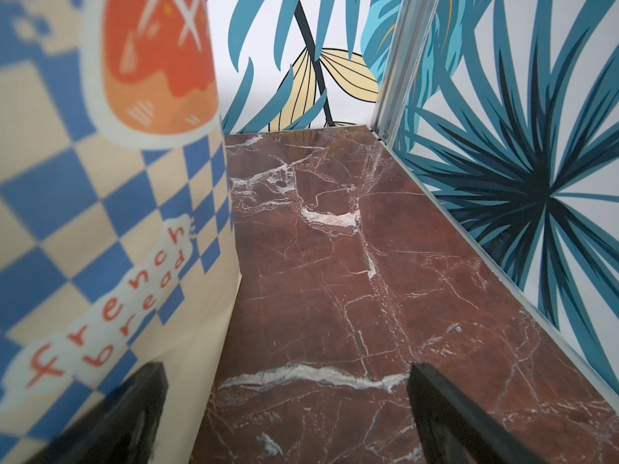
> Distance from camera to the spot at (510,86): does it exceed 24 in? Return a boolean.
false
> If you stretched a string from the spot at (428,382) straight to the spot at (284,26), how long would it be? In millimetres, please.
approx 415 mm
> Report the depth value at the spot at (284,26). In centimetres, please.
35.5 cm or so.
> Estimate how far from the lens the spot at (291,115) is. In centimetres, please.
Estimated at 43.9 cm.
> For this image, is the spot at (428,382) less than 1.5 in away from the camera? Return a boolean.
false
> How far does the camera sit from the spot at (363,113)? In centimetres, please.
47.9 cm.
